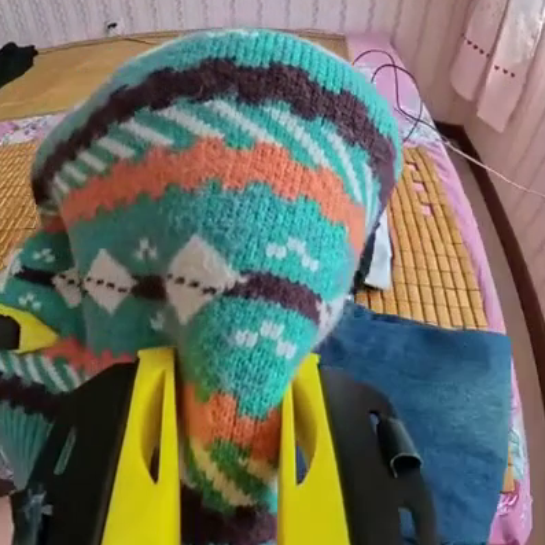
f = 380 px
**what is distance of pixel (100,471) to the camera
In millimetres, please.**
Along the camera's viewing axis, pixel (100,471) is 67 millimetres out.

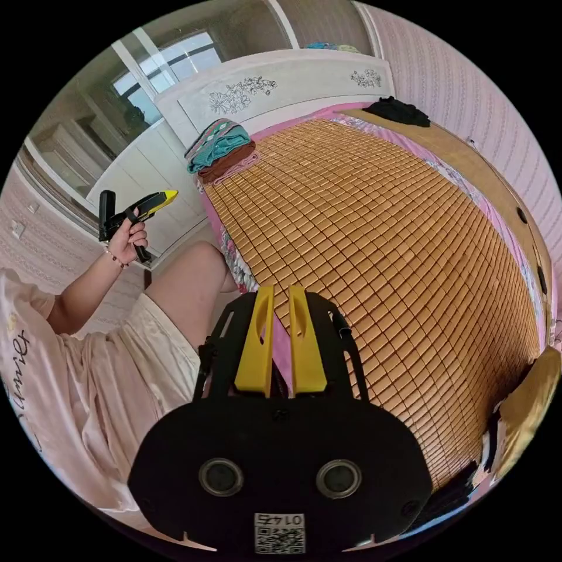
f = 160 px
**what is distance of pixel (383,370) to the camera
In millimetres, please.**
Along the camera's viewing axis, pixel (383,370) is 268 millimetres out.

